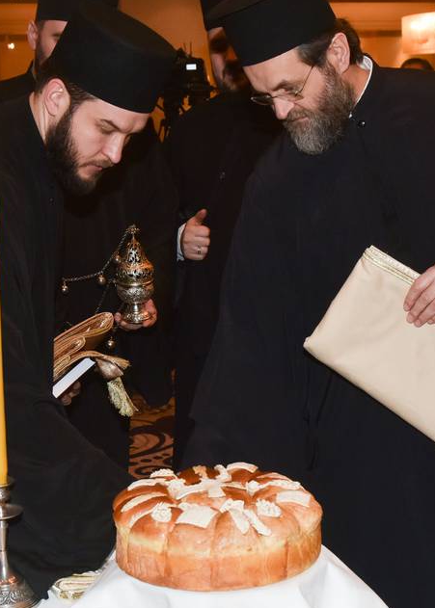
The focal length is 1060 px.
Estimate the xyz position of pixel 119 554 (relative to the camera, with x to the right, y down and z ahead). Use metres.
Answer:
(-0.12, 0.32, 1.33)

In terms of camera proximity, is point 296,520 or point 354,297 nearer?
point 296,520

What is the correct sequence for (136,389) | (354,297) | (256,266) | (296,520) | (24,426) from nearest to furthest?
(296,520) < (24,426) < (354,297) < (256,266) < (136,389)

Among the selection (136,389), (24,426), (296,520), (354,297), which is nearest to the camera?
(296,520)

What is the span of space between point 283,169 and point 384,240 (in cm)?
33

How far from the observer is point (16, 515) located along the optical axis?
54.6 inches

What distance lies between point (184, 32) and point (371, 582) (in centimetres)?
992

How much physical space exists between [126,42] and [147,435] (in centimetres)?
392

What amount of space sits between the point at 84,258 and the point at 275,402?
1001mm

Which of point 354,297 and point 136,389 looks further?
point 136,389

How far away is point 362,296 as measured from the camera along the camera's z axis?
2258 millimetres

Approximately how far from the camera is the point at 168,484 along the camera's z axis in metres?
1.44

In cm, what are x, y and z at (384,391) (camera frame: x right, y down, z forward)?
(36, 19, 230)

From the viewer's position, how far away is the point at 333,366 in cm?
230

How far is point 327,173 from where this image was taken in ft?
8.77

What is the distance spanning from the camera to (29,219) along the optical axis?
2007mm

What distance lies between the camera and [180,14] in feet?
38.5

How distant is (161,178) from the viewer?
136 inches

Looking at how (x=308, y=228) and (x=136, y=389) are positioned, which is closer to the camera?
(x=308, y=228)

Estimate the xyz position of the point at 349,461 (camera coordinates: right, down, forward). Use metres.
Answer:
(0.33, 0.39, 2.65)

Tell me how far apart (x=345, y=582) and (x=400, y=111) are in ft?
5.14

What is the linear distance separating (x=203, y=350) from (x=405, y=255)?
1297 millimetres

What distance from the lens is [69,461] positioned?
1.58m
